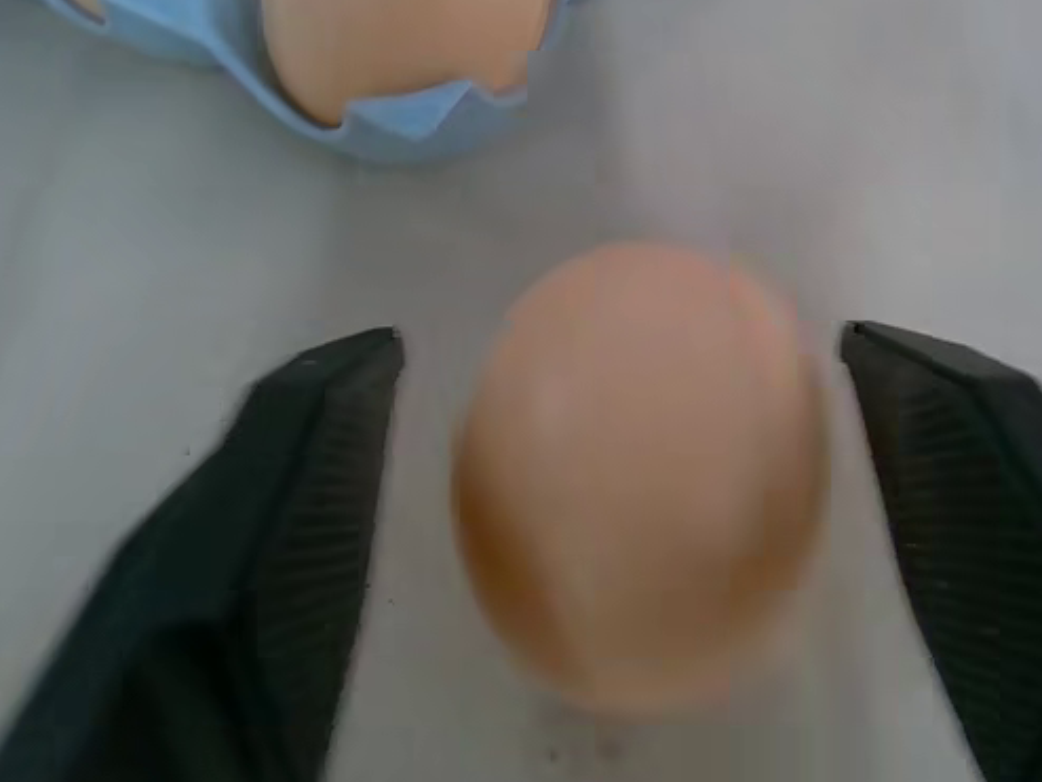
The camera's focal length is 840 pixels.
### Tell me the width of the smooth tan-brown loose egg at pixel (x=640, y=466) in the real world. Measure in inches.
around 1.5in

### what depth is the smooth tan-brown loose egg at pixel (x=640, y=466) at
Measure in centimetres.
around 7.9cm

